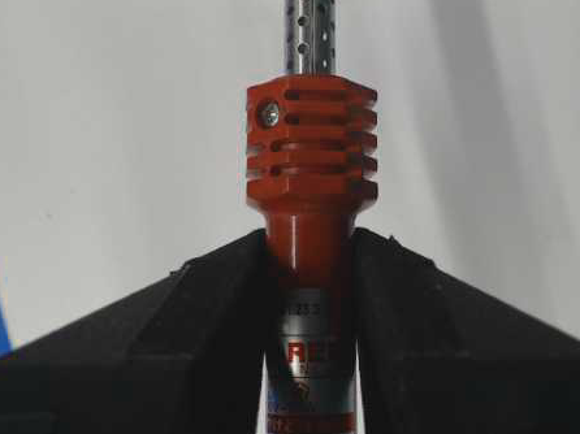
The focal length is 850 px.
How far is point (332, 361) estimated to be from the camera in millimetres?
145

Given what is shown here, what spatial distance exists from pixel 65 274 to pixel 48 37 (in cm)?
6.3

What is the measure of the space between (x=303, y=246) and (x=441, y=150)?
85mm

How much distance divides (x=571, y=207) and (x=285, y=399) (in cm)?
11.1

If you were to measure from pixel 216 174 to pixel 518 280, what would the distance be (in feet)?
0.278

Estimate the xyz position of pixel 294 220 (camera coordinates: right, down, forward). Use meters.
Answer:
(0.001, 0.001, 0.149)

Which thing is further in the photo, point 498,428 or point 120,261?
point 120,261

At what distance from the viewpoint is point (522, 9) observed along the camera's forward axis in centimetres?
21.6

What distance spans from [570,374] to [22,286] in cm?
18.0

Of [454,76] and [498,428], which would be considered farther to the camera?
[454,76]

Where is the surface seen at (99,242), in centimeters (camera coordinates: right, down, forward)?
(-5.1, 0.7, 22.8)

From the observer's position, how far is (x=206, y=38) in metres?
0.221

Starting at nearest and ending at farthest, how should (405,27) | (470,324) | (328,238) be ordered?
(470,324) < (328,238) < (405,27)

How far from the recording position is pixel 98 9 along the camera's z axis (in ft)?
0.730

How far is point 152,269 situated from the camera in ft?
0.748

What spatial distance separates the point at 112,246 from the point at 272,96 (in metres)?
0.094

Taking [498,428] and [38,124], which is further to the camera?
[38,124]

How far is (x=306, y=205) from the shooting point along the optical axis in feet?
0.484

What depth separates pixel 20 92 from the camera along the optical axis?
0.225 m

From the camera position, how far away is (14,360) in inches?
3.37

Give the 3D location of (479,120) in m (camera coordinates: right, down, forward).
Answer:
(0.049, -0.025, 0.219)

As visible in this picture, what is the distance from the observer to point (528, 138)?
8.62 inches

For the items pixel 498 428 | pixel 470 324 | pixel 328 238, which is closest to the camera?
pixel 498 428
